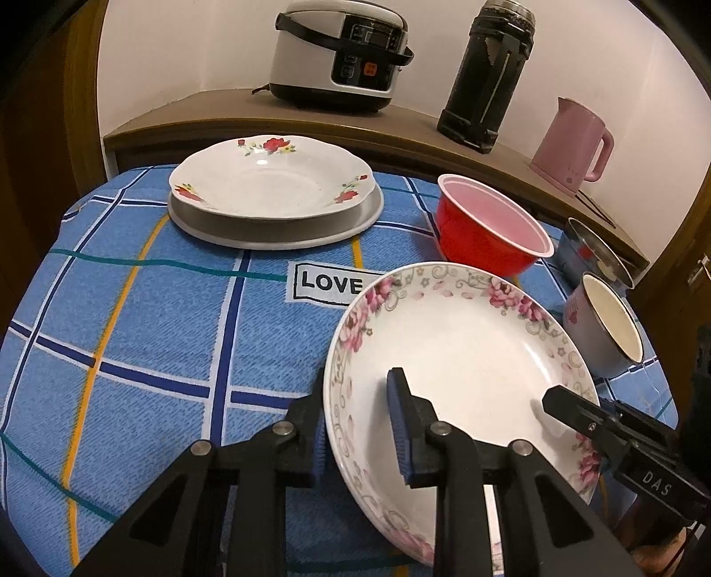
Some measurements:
Of the surface at (215, 199) and the surface at (519, 209), the one farther from the camera is the surface at (519, 209).
The distance separating the surface at (215, 199) and the surface at (249, 416) is roughly 179 mm.
The depth of the surface at (241, 202) exceeds that of the surface at (249, 416) by 99 mm.
Straight-line distance, the surface at (519, 209) to the surface at (241, 202): 262 mm.
